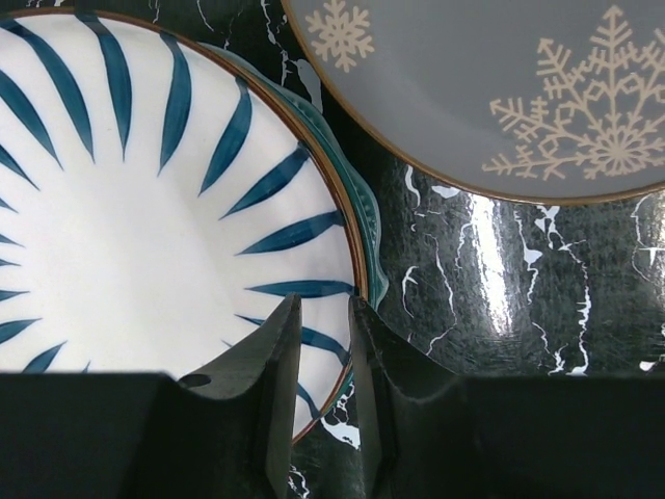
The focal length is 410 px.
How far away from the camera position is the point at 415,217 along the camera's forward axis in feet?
0.627

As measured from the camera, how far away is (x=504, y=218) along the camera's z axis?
0.186 metres

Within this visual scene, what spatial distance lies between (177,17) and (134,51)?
5.3 centimetres

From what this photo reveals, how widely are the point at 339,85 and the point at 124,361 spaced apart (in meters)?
0.156

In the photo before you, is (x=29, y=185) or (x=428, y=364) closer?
(x=428, y=364)

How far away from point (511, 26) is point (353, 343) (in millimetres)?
127

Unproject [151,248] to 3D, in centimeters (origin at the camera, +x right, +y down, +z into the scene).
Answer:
(-7.7, -0.2, 16.9)

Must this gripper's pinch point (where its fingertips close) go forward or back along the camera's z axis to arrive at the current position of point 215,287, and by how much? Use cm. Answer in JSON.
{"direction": "forward", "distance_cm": 2.2}

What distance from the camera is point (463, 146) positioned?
0.154m

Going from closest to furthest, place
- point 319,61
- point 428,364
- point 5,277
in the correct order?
point 428,364
point 319,61
point 5,277

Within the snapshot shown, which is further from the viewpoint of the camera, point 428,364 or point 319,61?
point 319,61

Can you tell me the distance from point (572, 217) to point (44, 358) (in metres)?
0.255

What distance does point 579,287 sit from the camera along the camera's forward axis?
19.1cm

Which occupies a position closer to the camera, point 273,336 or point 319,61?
point 273,336

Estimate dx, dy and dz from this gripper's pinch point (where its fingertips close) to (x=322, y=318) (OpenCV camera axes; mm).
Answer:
(-3, 7, 16)

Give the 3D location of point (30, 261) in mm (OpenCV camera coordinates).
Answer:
(-133, 4, 176)

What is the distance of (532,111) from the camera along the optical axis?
15.1 centimetres

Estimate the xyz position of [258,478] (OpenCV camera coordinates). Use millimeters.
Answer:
(-13, 40, 71)

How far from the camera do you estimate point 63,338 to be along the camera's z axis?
0.616 ft

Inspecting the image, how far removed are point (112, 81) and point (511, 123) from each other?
0.485 ft

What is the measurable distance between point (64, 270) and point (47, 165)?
0.046 metres

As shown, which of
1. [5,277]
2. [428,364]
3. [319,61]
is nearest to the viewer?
[428,364]

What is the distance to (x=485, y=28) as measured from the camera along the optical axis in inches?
5.77

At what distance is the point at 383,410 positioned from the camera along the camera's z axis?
0.064 m

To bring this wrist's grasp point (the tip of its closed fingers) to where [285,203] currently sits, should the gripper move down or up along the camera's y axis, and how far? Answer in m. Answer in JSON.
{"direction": "up", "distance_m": 0.038}

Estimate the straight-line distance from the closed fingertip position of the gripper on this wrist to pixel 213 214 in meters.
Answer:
0.058

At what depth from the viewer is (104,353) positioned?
0.189 m
